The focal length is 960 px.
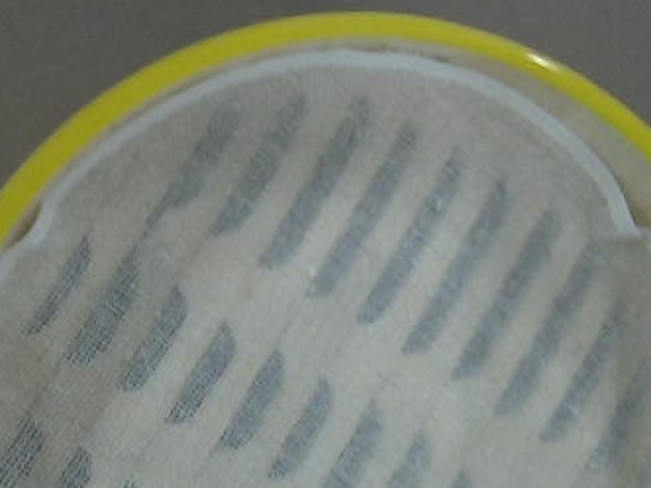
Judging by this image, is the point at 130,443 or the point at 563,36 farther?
the point at 563,36

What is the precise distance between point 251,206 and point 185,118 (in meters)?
0.03

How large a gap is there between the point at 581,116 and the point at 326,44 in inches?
2.64

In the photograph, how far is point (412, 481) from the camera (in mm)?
255

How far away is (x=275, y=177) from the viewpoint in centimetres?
24.5

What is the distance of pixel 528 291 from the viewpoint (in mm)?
260

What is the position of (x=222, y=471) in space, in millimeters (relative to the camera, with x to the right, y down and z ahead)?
(-27, 60, 249)

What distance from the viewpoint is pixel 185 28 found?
0.861 ft

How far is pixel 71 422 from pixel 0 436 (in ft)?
0.06

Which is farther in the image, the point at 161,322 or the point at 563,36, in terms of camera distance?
the point at 563,36

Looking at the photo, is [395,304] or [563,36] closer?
[395,304]

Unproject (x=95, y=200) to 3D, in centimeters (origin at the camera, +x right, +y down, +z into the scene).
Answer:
(-5.6, -1.0, 23.3)

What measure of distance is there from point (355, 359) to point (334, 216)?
1.52 inches

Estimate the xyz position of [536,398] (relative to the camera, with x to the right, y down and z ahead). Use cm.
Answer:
(5.7, 4.2, 25.9)

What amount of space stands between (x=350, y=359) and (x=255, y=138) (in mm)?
64

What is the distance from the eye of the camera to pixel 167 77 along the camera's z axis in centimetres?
22.3

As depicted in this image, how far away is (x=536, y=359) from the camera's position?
26.0 centimetres

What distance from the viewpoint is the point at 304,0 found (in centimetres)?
26.9

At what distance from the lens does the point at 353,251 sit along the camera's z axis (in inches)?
9.97

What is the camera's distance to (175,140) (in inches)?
9.25

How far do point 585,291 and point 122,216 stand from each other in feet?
0.41
